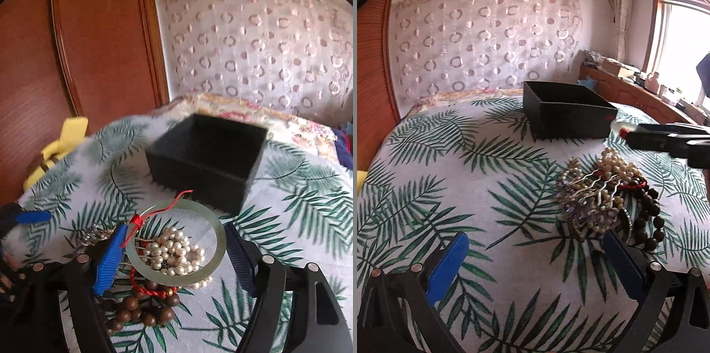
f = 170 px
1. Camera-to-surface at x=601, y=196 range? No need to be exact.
It's roughly 14 centimeters from the lens.
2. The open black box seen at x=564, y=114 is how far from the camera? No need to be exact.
Maybe 21 centimeters.
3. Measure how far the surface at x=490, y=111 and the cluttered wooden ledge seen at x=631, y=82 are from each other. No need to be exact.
Approximately 177 centimeters.
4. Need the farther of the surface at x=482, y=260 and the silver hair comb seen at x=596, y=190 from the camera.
The silver hair comb seen at x=596, y=190 lies farther out.
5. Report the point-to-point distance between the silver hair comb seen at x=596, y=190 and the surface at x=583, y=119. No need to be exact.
I'd say 12 centimeters.
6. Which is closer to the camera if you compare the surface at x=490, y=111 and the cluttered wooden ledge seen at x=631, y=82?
That's the surface at x=490, y=111.
